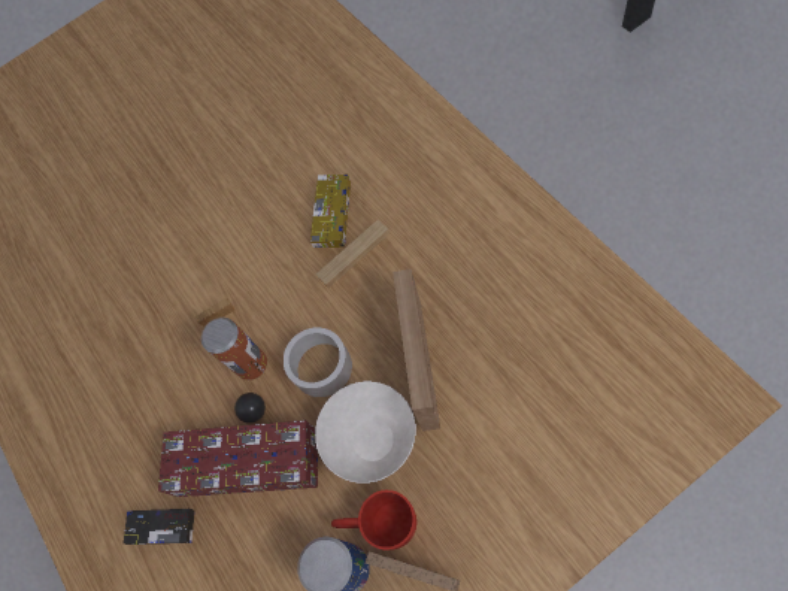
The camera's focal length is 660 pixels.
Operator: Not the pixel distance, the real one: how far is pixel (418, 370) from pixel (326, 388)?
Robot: 17 cm.
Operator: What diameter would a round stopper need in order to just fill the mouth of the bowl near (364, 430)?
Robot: 13 cm.
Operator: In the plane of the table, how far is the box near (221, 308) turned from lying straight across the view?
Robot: 30 deg.
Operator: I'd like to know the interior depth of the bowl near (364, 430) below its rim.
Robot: 6 cm.
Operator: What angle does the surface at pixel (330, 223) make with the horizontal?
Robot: 0 deg.
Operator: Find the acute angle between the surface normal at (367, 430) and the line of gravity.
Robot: 1 deg.
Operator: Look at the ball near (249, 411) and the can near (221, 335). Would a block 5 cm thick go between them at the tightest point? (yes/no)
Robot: No.
